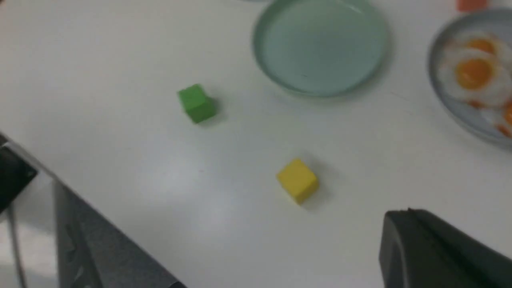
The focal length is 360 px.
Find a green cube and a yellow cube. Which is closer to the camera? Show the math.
Green cube: at (195, 103), depth ≈ 49.1 cm
Yellow cube: at (297, 180), depth ≈ 42.2 cm
Compare the depths: 42.2 < 49.1
Closer: yellow cube
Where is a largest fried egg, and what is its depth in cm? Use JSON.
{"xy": [473, 74], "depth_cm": 45.2}
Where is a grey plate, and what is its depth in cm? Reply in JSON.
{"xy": [464, 117], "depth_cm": 45.0}
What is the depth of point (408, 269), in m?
0.084
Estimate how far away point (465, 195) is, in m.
0.416
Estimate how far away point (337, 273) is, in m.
0.406
